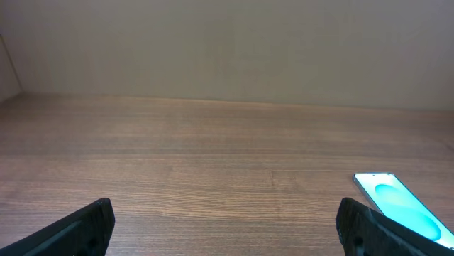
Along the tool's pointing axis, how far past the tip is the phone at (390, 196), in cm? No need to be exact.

19 cm

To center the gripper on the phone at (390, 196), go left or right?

right

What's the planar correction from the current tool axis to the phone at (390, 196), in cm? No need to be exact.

24 cm to the right, 16 cm down

